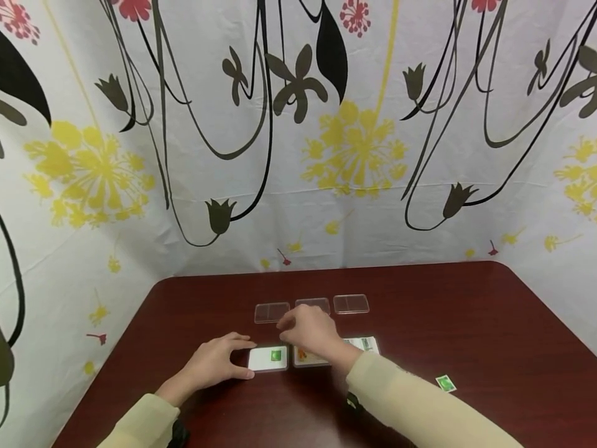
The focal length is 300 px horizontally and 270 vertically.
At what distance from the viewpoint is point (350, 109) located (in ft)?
1.978

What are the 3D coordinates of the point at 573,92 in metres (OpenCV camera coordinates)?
(0.555, -0.295, 0.563)

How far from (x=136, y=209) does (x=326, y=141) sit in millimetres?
454

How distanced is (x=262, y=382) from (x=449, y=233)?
2.010 ft

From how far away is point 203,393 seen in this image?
0.569 metres

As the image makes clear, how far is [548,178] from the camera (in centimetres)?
66.2

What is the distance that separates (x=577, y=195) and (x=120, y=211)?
97.6 centimetres

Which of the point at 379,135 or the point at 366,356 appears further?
the point at 379,135

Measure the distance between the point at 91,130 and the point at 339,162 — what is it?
48.1 cm

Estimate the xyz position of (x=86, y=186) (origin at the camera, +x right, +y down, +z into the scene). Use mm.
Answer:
(-400, -80, 589)

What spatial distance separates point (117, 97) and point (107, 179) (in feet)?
0.579

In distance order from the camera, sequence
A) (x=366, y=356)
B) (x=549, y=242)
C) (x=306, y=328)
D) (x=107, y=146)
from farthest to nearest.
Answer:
1. (x=549, y=242)
2. (x=107, y=146)
3. (x=306, y=328)
4. (x=366, y=356)

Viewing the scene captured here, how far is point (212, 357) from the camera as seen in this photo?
1.721ft

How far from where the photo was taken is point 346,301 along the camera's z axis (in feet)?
2.411

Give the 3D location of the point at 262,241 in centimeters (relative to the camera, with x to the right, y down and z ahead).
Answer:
(-9.2, 5.2, 79.5)

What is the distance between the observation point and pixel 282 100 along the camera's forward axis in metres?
0.593

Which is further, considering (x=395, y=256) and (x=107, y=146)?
(x=395, y=256)

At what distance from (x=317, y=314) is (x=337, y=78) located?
0.495 metres

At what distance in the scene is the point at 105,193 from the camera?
0.618m

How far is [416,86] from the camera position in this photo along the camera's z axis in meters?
0.576

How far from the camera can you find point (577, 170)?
593 mm

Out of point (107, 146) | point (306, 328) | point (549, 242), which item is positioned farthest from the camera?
point (549, 242)
